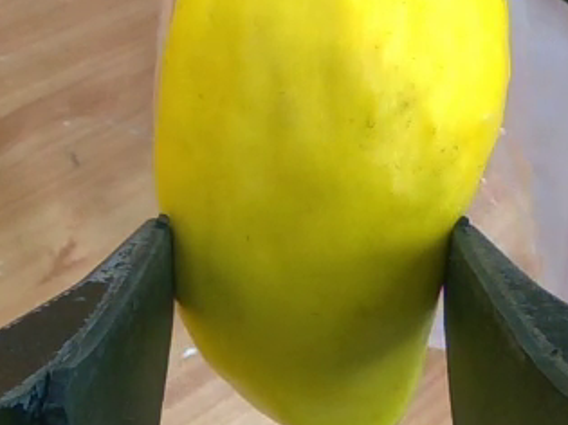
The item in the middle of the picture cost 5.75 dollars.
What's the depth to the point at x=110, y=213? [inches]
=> 14.3 inches
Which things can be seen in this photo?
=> Yellow fruit, two dark gripper fingers, wooden surface
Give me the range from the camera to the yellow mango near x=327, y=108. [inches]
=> 4.7 inches
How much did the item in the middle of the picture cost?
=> It cost 5.75 dollars.
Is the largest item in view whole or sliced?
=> Whole
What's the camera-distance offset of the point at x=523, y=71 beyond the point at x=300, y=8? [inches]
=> 2.0 inches
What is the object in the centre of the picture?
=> It is a smooth, rounded yellow fruit that looks like a mango.
